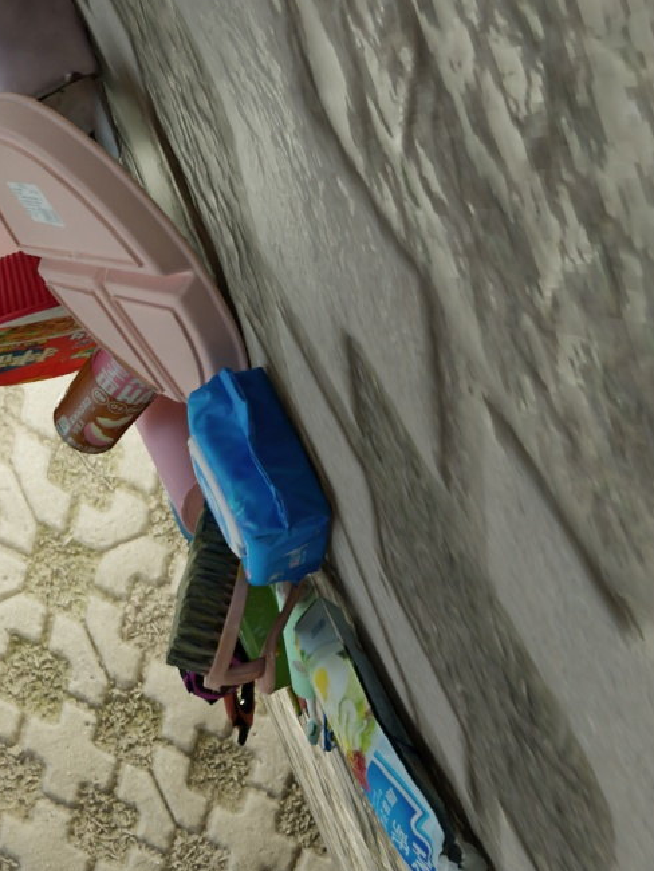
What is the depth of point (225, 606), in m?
0.709
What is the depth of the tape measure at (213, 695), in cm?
102.3
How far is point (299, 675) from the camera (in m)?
0.910
